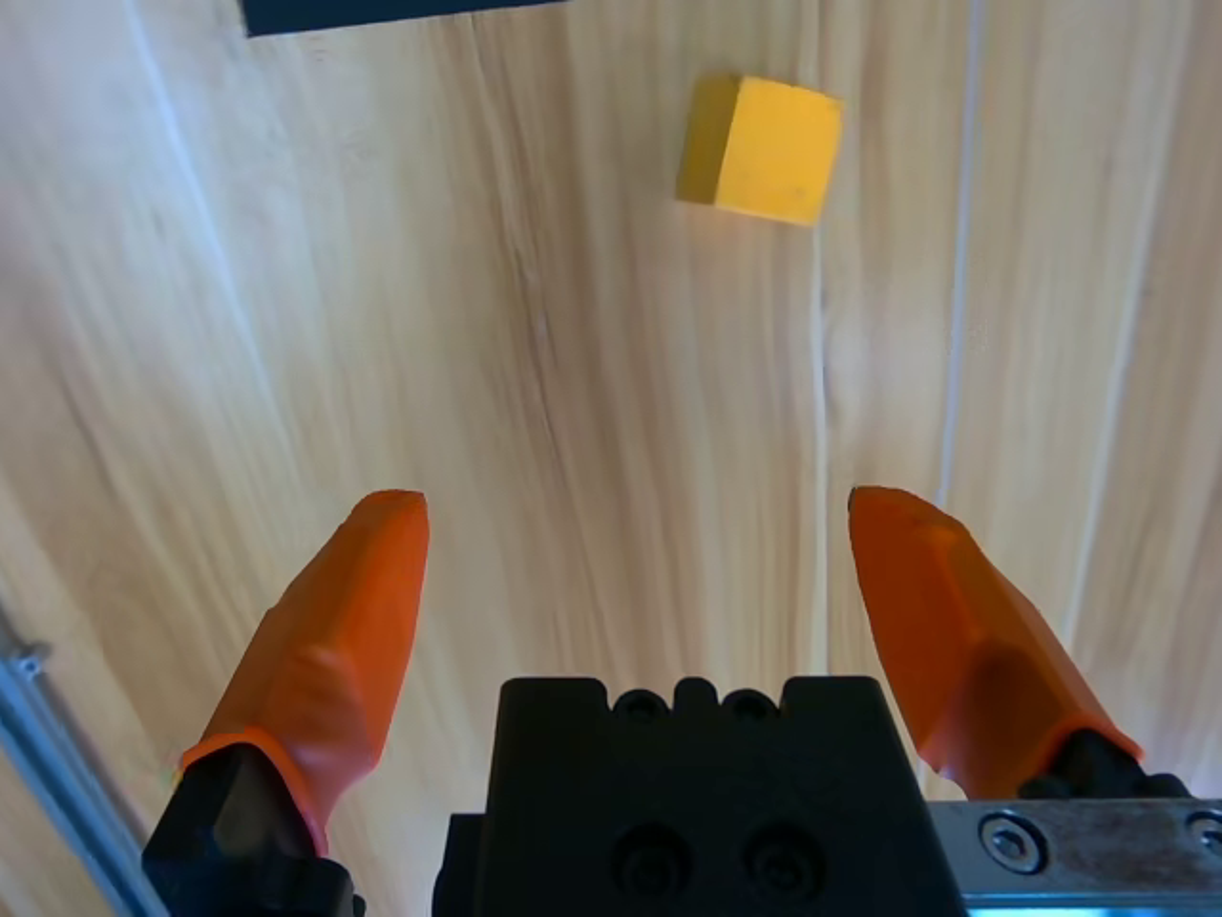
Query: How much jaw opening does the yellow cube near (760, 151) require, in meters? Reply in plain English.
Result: From the image, the width of the yellow cube near (760, 151) is estimated at 0.053 m.
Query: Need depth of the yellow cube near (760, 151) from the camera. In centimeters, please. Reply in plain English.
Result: The z-distance from the camera to the yellow cube near (760, 151) is 24.0 cm.
